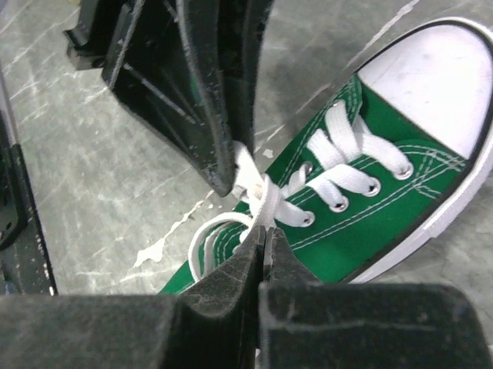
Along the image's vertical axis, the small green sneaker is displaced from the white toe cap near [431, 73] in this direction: down.
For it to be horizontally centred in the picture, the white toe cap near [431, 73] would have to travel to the left.
